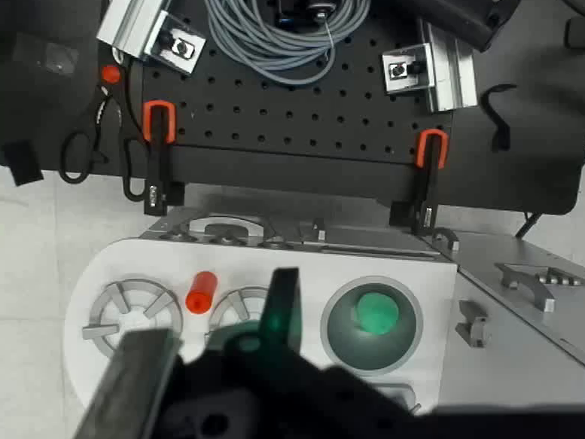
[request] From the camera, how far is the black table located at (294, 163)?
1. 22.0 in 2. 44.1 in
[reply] 1
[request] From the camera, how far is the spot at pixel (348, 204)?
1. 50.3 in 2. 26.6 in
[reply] 1
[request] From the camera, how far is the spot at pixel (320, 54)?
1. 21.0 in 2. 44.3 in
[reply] 1
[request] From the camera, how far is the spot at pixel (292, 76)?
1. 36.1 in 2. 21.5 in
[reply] 2
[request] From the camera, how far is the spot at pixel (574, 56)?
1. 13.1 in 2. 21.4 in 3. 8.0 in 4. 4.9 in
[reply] 2
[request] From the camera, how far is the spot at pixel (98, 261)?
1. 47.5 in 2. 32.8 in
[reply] 2
